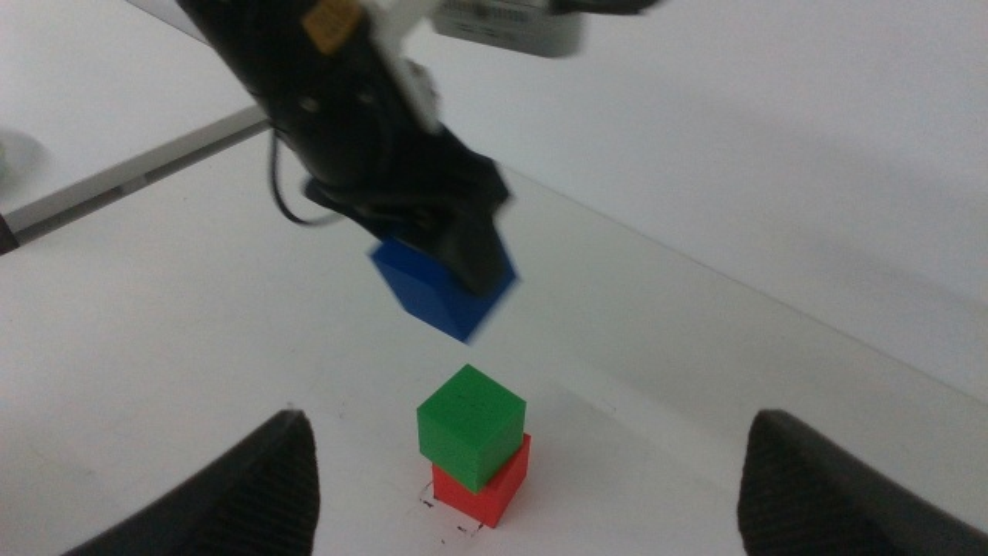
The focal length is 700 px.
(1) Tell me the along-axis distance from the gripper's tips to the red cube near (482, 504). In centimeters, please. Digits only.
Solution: 28.9
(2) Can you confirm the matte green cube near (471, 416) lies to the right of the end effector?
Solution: No.
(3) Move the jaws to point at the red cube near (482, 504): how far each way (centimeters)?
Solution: left: 1.6 / down: 23.6
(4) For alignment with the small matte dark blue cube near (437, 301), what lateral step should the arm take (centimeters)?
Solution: left: 3.5
